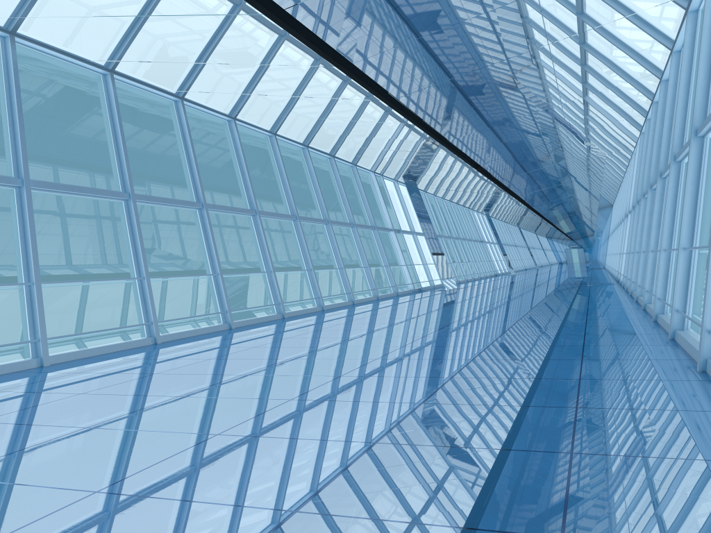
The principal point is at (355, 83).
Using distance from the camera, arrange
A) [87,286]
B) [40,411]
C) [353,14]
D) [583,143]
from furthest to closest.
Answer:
[87,286], [583,143], [353,14], [40,411]

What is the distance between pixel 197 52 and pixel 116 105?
281 cm

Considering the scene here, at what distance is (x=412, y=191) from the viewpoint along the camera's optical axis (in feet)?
77.2

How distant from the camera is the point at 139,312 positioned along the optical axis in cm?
4135

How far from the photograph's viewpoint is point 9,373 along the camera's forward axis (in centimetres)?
645

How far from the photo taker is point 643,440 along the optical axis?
9.83ft

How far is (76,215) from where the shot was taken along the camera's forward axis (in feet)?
152

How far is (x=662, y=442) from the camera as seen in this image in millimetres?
2948

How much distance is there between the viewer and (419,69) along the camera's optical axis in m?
8.78

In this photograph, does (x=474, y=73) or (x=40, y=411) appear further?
(x=474, y=73)

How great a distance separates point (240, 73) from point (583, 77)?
642 centimetres

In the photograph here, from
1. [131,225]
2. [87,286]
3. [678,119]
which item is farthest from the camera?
[87,286]

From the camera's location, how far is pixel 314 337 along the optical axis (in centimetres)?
839

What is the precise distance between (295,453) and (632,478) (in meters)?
1.62

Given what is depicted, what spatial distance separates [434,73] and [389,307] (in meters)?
7.31

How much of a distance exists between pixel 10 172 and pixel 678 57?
52.3 metres

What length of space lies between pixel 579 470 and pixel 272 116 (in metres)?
10.8

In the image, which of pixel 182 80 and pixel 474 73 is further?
pixel 182 80

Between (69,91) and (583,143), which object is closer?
(583,143)

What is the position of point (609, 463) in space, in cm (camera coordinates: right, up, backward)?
(117, -174, -269)

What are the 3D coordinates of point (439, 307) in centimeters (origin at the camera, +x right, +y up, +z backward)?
(185, -491, -1287)

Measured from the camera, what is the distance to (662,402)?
373 centimetres

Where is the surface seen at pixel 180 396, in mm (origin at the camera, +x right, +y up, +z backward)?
(-1408, -2516, -4720)
